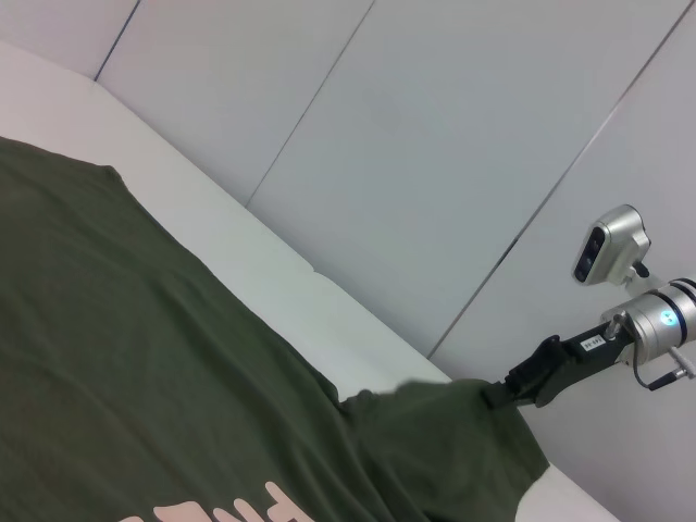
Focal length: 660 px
please estimate depth for the surface at x=271, y=331
I need it in meters.
Answer:
0.607 meters
please estimate depth for the surface at x=597, y=419
I need it in meters.
Answer:
0.827 meters
please estimate depth for the surface at x=336, y=30
I need it in meters.
Answer:
0.987 meters
please estimate depth for the surface at x=325, y=504
I need it in meters.
Answer:
0.412 meters
please estimate depth for the surface at x=204, y=431
I need it in meters.
Answer:
0.413 meters
please estimate depth for the surface at x=133, y=141
I need it in meters.
Answer:
0.955 meters
